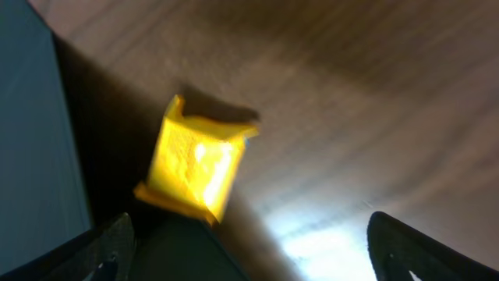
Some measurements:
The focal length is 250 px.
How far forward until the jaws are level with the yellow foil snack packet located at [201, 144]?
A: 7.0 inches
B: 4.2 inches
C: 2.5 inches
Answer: C
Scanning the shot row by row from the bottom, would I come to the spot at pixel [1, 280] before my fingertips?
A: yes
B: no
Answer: A
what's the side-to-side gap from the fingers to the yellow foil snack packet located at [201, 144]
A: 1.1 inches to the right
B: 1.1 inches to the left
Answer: B
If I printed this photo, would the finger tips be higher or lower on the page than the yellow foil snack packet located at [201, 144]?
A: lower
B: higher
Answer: A
